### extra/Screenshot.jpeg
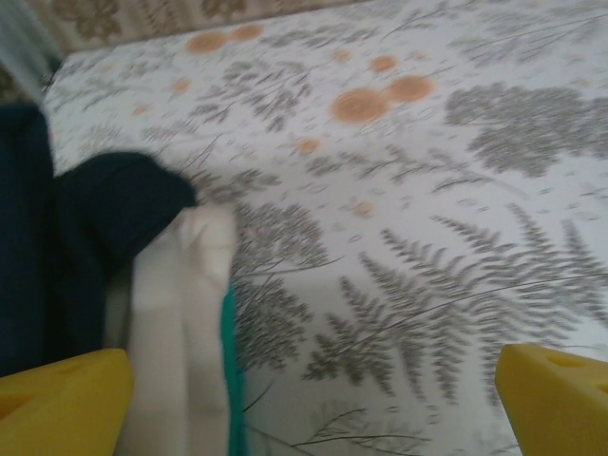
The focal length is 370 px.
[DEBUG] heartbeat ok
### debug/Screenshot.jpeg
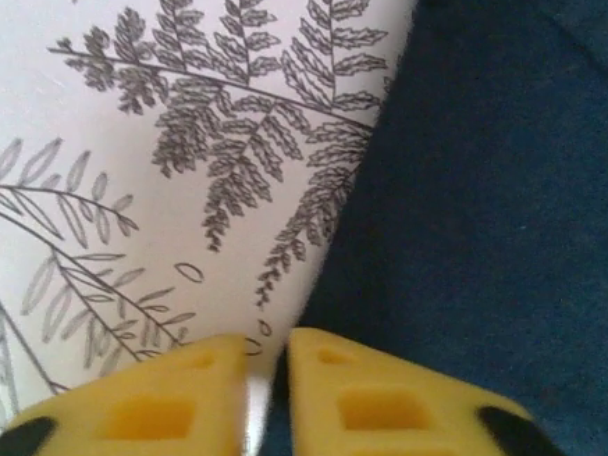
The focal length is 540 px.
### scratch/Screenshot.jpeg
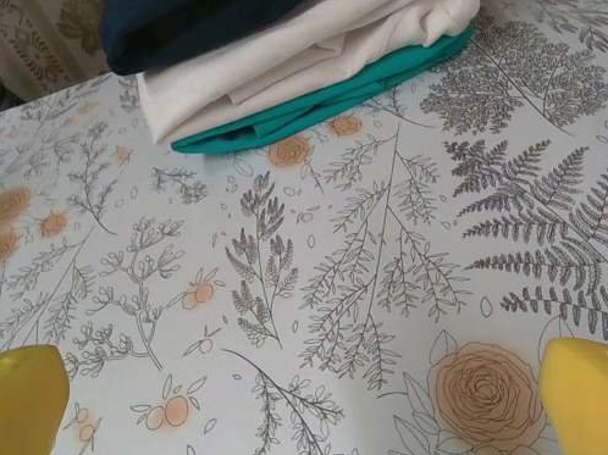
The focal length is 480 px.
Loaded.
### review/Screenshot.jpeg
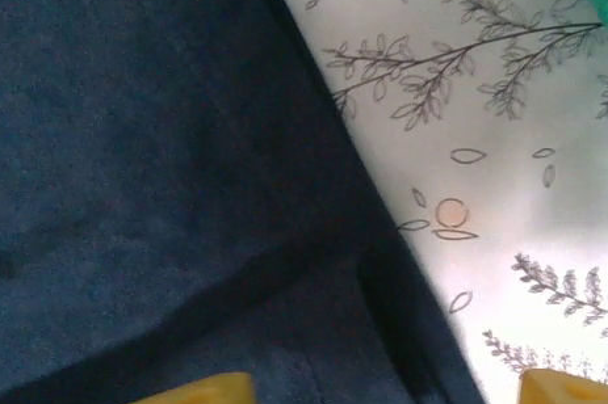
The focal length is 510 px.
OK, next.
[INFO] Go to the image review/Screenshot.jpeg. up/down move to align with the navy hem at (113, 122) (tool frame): up 3.6 cm
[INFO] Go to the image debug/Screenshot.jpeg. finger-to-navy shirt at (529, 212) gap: 5.3 cm
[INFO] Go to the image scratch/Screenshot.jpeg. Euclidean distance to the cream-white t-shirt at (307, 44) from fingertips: 21.8 cm
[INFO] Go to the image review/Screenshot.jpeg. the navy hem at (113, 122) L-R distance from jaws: left 6.6 cm
